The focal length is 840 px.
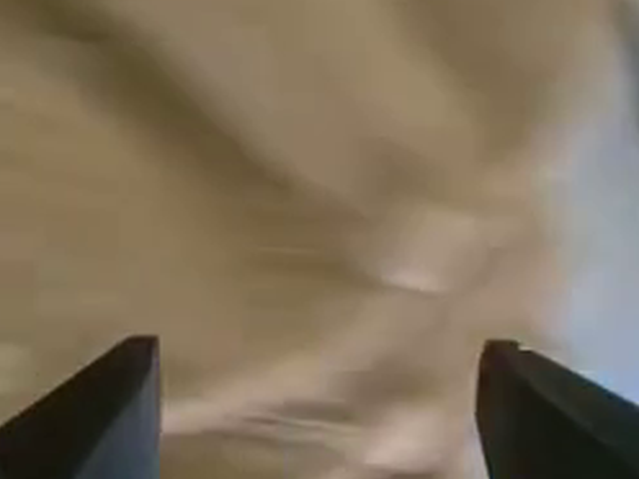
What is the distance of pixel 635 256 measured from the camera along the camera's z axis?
1.740 meters

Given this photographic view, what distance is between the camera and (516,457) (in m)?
0.096

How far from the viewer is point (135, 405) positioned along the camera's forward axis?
0.084 meters

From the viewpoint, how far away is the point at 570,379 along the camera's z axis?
0.094 m

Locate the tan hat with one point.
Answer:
(189, 130)

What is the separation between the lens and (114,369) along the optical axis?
0.092m

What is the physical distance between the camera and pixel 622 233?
171.5 cm
